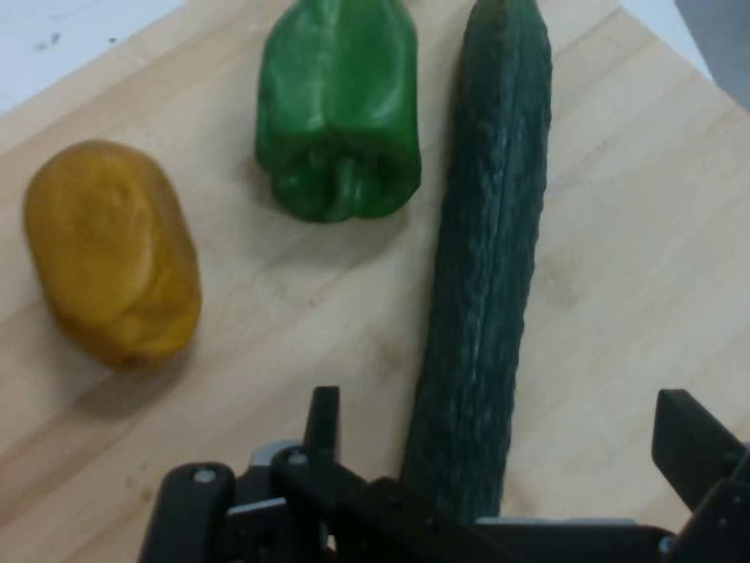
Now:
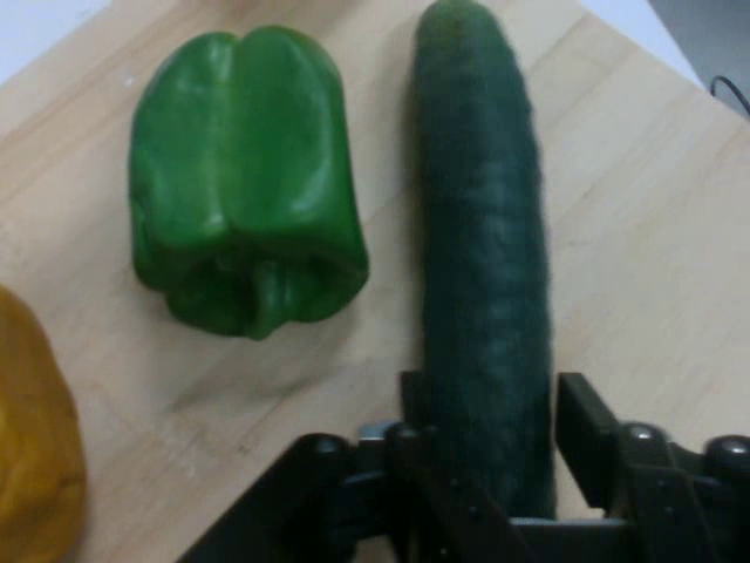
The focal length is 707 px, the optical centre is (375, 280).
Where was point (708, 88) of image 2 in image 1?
[713, 78]
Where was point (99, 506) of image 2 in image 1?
[205, 328]
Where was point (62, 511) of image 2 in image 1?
[187, 314]
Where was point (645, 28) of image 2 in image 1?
[666, 24]
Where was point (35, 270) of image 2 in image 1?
[171, 159]
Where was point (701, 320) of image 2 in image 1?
[676, 250]
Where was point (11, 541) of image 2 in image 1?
[154, 321]
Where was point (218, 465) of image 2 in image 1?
[293, 311]
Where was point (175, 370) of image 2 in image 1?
[267, 241]
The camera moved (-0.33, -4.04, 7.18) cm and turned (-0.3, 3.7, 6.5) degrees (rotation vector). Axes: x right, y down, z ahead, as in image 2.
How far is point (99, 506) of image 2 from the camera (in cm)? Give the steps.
Same point in image 1: (205, 328)
Lens distortion: small
With the camera's turn undone = (205, 328) rotated by (0.3, -3.7, -6.5) degrees = (163, 347)
Parallax in y = 347 − 506 = -159 px
Pixels from centre = 347 − 280 = 67 px
Depth = (focal length × move down − pixels from centre × move ahead) ÷ parallax = (707 × (-4.04) − 67 × 7.18) ÷ (-159) = (-2856.28 − 481.06) ÷ (-159) = -3337.34 ÷ (-159) = 21.0 cm
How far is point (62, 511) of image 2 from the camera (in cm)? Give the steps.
Same point in image 1: (187, 314)
Lens distortion: small
With the camera's turn undone = (187, 314) rotated by (0.3, -3.7, -6.5) degrees = (142, 335)
Parallax in y = 335 − 511 = -176 px
Pixels from centre = 335 − 280 = 55 px
Depth = (focal length × move down − pixels from centre × move ahead) ÷ parallax = (707 × (-4.04) − 55 × 7.18) ÷ (-176) = (-2856.28 − 394.9) ÷ (-176) = -3251.18 ÷ (-176) = 18.5 cm
